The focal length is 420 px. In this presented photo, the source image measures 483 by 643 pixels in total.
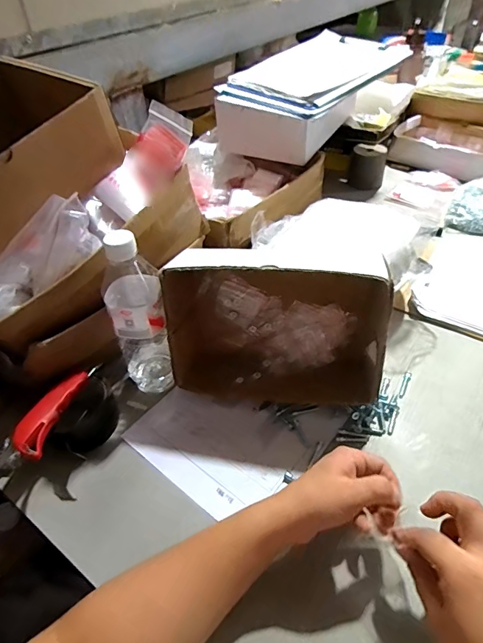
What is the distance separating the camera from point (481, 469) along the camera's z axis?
46.7cm

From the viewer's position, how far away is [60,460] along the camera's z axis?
19.43 inches

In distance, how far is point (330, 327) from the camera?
54.8 cm

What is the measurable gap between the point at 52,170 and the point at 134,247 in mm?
146

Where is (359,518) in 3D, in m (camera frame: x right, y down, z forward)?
(0.114, 0.190, 0.400)

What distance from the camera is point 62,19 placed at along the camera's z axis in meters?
0.665

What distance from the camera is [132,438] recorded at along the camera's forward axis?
1.701 ft

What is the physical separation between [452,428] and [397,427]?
0.066 meters

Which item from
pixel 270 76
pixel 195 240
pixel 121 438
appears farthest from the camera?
pixel 270 76

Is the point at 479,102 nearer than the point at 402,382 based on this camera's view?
No

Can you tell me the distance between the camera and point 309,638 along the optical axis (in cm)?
36.6

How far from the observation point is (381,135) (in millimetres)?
999

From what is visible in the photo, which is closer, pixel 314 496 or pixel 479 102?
pixel 314 496

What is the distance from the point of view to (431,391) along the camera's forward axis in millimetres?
550

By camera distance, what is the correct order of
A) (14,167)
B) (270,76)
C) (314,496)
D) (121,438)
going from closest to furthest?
(314,496) < (14,167) < (121,438) < (270,76)

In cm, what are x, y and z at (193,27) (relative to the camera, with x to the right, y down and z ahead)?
(-10.1, -61.5, 86.8)

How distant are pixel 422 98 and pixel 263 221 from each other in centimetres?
76.0

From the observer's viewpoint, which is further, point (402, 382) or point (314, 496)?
point (402, 382)

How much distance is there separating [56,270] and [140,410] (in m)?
0.205

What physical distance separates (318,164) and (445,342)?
0.421 meters

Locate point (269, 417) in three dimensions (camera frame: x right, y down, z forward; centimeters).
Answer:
(3.6, 12.2, 52.7)

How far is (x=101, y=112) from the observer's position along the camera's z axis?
0.505 m

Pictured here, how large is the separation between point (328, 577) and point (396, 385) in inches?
10.16
